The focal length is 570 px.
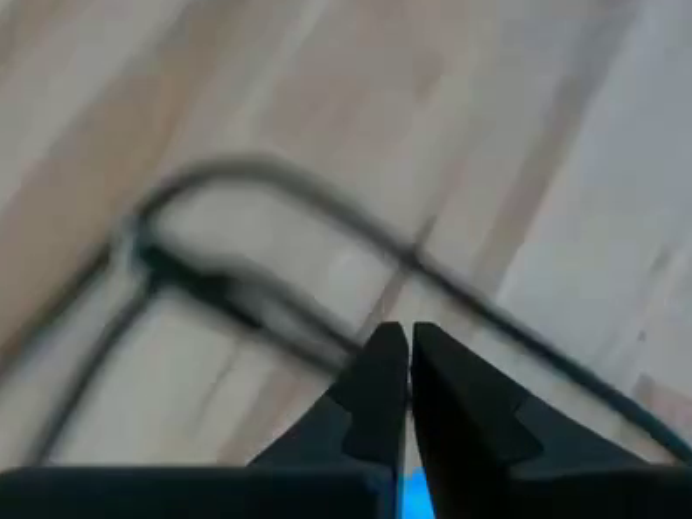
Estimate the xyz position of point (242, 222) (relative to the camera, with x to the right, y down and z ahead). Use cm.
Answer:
(-2.9, -1.0, 16.0)

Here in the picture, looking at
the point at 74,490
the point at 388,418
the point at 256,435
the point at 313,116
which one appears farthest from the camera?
the point at 313,116

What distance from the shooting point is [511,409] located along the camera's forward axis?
70 mm

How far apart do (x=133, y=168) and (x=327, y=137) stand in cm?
5.7

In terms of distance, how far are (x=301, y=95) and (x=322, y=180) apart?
0.028 metres

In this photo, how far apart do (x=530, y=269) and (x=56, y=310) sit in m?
0.130

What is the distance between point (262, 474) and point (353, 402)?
0.037 meters

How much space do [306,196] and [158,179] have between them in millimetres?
43

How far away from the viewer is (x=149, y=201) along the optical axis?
0.532 feet

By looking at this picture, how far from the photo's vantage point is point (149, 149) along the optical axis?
0.166 m

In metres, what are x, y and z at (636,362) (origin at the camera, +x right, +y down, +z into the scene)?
(0.078, 0.028, 0.150)

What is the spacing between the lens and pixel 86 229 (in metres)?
0.160

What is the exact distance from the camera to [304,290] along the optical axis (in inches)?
6.12

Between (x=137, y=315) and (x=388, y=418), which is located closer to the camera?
(x=388, y=418)

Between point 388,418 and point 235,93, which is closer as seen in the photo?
point 388,418

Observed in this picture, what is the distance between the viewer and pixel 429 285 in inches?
6.12

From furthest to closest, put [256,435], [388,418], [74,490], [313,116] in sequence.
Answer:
[313,116]
[256,435]
[388,418]
[74,490]

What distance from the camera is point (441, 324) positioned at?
6.02 inches

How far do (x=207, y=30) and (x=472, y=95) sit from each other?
8.4 cm

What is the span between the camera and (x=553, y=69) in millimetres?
171

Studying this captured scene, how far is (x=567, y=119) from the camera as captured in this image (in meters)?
0.167

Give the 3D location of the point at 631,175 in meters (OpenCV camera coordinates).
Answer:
(0.083, -0.024, 0.162)

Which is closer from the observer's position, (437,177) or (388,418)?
(388,418)
